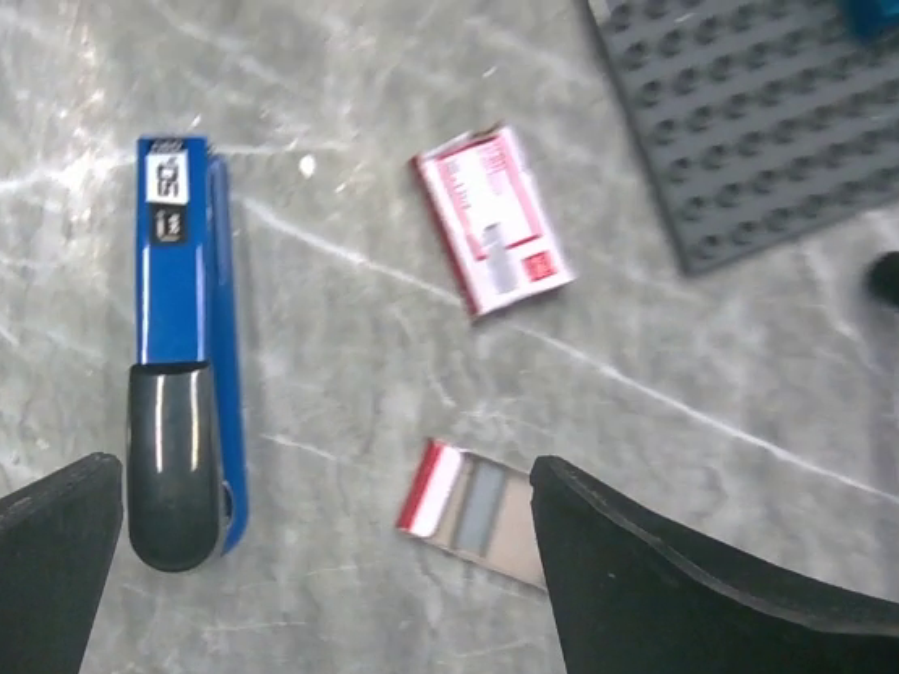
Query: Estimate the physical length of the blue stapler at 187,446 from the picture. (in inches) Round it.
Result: 6
